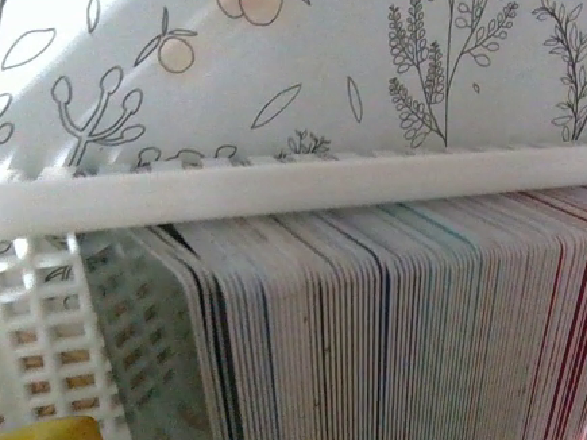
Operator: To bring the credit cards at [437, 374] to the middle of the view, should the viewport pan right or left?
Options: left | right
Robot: right
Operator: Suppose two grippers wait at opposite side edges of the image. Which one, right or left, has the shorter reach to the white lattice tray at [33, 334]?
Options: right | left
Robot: left
